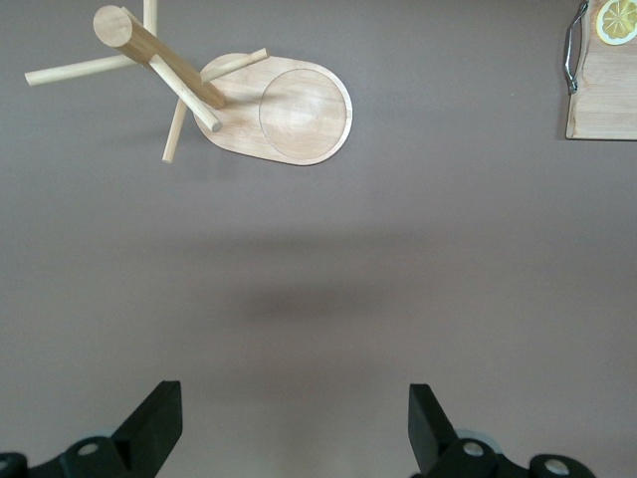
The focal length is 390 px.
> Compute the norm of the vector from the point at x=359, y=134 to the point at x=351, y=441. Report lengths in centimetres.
49.4
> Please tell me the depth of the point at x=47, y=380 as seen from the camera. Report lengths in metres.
0.599
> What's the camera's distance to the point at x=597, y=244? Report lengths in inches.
23.1
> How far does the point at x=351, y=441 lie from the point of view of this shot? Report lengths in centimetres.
64.2
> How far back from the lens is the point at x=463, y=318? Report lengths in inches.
23.8
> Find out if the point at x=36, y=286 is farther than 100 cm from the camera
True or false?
false
